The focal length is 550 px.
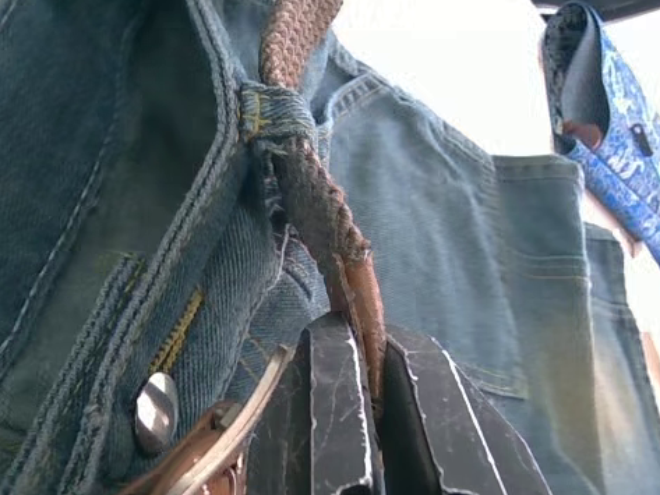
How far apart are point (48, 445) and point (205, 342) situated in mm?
35

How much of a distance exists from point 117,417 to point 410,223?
180 mm

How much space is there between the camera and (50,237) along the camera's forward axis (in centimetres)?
12.4

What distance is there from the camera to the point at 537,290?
31.6 centimetres

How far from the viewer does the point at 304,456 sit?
0.060m

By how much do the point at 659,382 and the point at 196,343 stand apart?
44.2cm

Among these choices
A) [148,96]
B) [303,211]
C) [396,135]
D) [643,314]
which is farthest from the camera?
[643,314]

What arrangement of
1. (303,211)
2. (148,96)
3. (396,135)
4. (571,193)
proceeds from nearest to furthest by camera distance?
(303,211) < (148,96) < (396,135) < (571,193)

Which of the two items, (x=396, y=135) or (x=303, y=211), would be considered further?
(x=396, y=135)

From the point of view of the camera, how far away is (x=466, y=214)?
295 millimetres

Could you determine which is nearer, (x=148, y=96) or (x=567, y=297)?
(x=148, y=96)

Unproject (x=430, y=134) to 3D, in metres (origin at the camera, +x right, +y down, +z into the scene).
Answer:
(0.054, -0.060, 0.297)

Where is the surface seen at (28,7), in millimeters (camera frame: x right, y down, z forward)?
(-69, -55, 127)

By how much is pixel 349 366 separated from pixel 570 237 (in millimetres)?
285

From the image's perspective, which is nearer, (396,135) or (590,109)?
(396,135)

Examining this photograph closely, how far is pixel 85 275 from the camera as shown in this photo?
0.413ft

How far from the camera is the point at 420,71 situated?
33.1cm

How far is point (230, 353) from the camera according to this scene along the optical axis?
121mm

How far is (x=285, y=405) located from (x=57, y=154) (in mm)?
95

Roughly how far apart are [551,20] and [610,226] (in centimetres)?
21.9

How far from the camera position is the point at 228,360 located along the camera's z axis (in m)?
0.120

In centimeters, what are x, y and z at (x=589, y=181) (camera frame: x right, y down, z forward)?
(22.4, -5.6, 47.5)

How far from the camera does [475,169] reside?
0.324 m
